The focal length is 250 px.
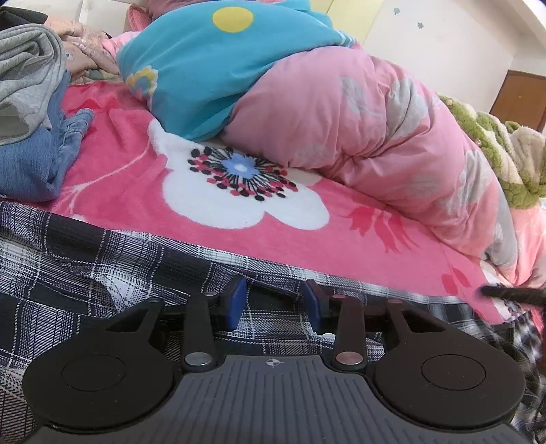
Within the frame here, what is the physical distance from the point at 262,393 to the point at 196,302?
4.9 centimetres

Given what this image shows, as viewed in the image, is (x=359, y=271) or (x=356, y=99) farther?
(x=356, y=99)

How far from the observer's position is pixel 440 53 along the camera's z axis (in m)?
1.691

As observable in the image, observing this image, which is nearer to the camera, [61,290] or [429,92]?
[61,290]

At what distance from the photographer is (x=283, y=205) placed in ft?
0.922

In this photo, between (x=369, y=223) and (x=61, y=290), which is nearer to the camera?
(x=61, y=290)

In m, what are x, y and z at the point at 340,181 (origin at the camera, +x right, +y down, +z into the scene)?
(0.100, -0.066, 0.374)

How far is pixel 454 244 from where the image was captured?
40.0 centimetres

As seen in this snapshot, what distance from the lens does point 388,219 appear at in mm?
365

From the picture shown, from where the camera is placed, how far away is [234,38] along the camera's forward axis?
0.269m

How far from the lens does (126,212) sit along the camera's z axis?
0.170 metres

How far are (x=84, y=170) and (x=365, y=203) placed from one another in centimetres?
36.0

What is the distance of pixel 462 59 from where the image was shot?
1.651 meters

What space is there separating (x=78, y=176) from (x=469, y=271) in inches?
23.25

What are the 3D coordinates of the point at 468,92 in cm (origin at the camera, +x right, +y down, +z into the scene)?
(202.9, -137.9, 182.7)

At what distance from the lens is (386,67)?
1.063 feet

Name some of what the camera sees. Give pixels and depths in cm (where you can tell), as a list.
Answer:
- green fleece blanket (495, 154)
- grey garment (27, 68)
- bunched pink quilt (375, 137): 32.4 cm
- pink flowered bedspread (143, 161): 23.3 cm

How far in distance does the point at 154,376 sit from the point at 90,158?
0.236m
